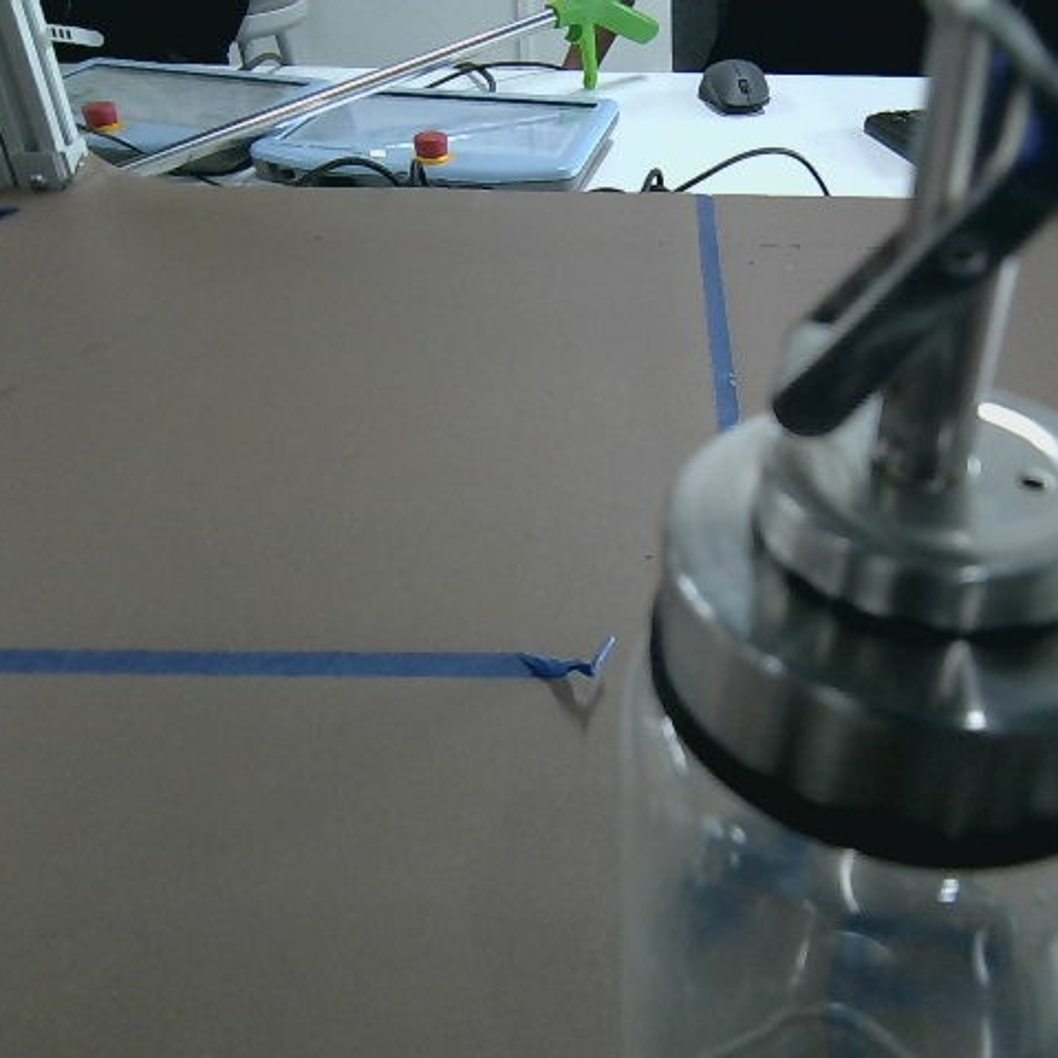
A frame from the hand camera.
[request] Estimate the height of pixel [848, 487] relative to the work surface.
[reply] 161 millimeters.
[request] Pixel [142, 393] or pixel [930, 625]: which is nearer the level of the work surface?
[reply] Pixel [142, 393].
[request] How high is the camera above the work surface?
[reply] 225 millimeters.
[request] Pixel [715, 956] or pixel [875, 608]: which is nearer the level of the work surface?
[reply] Pixel [715, 956].
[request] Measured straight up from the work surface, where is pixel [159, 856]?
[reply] 0 millimeters.
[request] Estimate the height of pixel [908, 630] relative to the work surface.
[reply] 153 millimeters.
